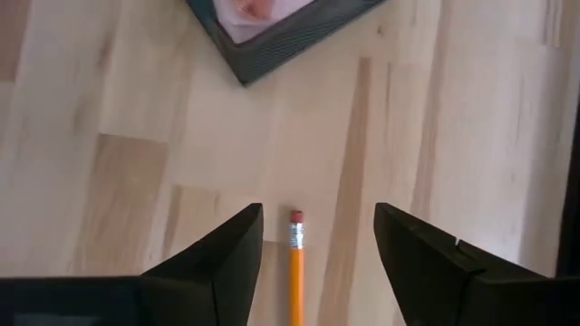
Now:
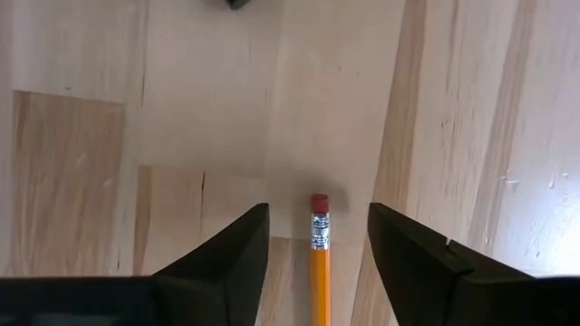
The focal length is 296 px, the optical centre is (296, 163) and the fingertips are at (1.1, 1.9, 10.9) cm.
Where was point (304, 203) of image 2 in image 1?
[285, 216]
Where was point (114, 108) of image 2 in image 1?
[161, 146]
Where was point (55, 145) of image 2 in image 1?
[118, 170]
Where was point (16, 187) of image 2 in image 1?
[87, 200]
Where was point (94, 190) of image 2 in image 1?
[140, 203]
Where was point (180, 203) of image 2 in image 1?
[199, 213]
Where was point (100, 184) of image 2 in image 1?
[145, 198]
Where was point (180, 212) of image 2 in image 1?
[198, 221]
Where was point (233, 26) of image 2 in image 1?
[244, 98]
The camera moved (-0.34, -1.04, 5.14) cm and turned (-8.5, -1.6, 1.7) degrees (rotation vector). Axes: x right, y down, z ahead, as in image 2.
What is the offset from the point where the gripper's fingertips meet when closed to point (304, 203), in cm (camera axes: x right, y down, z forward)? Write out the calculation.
Match in image 1: (285, 216)
Lens distortion: small
With the camera's turn undone = (285, 216) rotated by (8.5, 1.6, -1.7) degrees = (294, 172)
Parallax in y = 172 - 203 = -31 px
Pixels from centre = 172 - 163 = 9 px
Depth = (focal length * move down - pixels from centre * move ahead) / parallax = (296 * (-1.04) - 9 * 5.14) / (-31) = (-307.84 - 46.26) / (-31) = -354.1 / (-31) = 11.4 cm
Right of the camera = (x - centre x) * depth / focal length = (304 - 296) * 11.4 / 296 = 0.3 cm
Down from the camera = (y - centre y) * depth / focal length = (203 - 163) * 11.4 / 296 = 1.5 cm
Offset = (right, down, depth) - fingertips = (0.3, 1.5, 11.4) - (1.1, 1.9, 10.9) = (-0.8, -0.4, 0.5) cm
If I closed now, would that point be between the fingertips? maybe
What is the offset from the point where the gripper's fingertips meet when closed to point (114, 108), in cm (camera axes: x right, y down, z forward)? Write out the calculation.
Match in image 1: (161, 146)
Lens distortion: small
With the camera's turn undone = (161, 146) rotated by (8.5, 1.6, -1.7) degrees = (167, 106)
Parallax in x = 167 - 114 = 53 px
Pixels from centre = 167 - 296 = -129 px
Depth = (focal length * move right - pixels from centre * move ahead) / parallax = (296 * (-0.34) - (-129) * 5.14) / 53 = (-100.64 - (-663.06)) / 53 = 562.42 / 53 = 10.6 cm
Right of the camera = (x - centre x) * depth / focal length = (114 - 296) * 10.6 / 296 = -6.5 cm
Down from the camera = (y - centre y) * depth / focal length = (108 - 163) * 10.6 / 296 = -2.0 cm
Offset = (right, down, depth) - fingertips = (-6.5, -2.0, 10.6) - (1.1, 1.9, 10.9) = (-7.6, -3.9, -0.3) cm
If I closed now, would that point be between the fingertips? no
